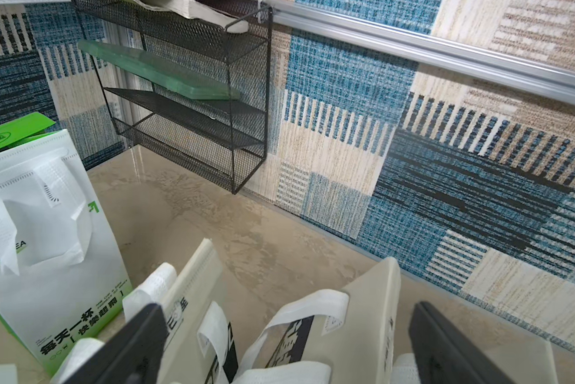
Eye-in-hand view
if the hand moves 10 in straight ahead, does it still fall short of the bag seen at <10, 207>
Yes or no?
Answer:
No.
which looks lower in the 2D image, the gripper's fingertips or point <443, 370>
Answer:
Point <443, 370>.
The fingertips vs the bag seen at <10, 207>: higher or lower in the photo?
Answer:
Lower.
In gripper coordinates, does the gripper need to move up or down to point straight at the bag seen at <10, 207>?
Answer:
Down.
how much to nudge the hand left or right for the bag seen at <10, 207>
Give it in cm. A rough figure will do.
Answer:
27 cm to the left.
